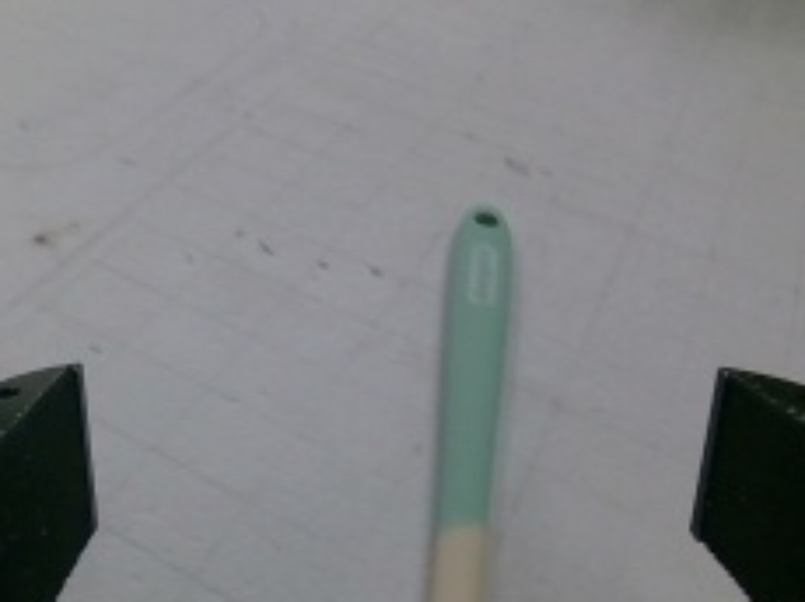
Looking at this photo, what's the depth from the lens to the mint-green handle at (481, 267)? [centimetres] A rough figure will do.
About 20 cm from the camera.

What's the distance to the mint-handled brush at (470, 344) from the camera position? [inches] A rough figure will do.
Maybe 7 in.

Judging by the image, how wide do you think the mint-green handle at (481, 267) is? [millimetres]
roughly 13 mm

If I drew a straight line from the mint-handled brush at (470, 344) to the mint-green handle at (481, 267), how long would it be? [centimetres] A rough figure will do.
I'd say 3 cm.

